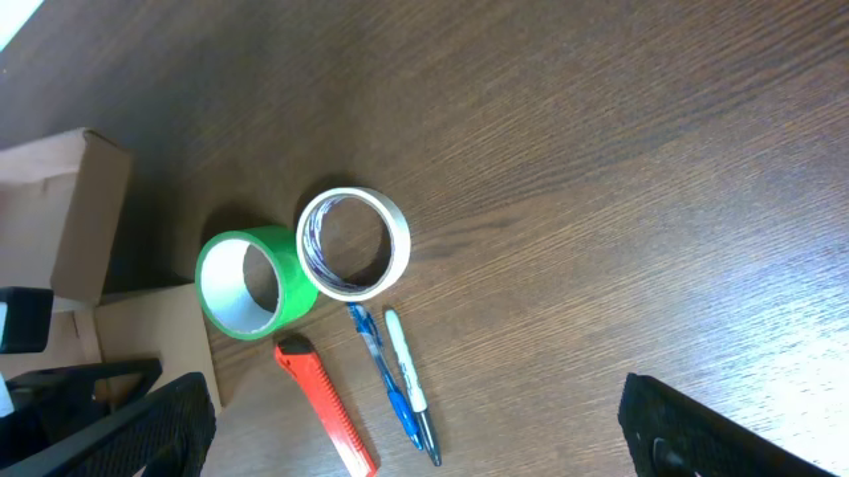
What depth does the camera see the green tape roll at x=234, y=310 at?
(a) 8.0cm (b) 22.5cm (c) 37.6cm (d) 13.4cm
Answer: (c)
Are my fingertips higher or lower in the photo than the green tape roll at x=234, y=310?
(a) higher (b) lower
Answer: (b)
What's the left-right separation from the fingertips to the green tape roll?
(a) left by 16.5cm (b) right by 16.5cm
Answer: (a)
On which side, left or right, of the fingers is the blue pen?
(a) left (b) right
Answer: (a)
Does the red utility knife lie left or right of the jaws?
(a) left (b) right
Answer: (a)
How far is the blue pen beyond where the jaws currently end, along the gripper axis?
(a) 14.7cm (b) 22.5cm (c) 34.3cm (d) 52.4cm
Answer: (b)
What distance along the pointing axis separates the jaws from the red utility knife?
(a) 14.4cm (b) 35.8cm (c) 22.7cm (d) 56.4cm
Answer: (c)
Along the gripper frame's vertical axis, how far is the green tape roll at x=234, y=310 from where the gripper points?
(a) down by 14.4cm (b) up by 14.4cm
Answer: (a)
